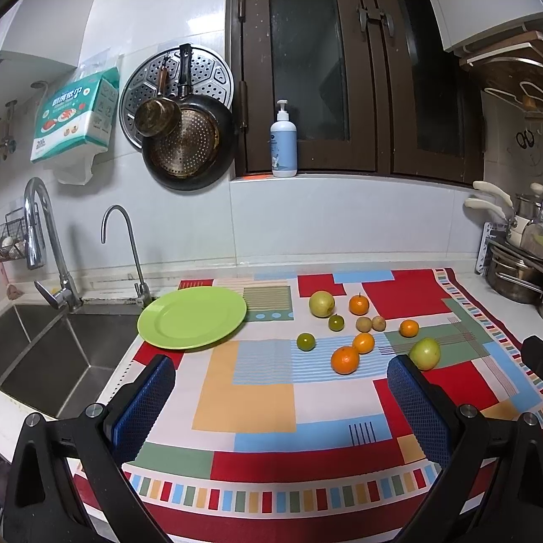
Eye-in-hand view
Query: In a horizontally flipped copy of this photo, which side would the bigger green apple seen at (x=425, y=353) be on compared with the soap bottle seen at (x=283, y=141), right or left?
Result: left
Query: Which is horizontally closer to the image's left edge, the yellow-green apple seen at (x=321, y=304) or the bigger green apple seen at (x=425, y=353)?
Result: the yellow-green apple
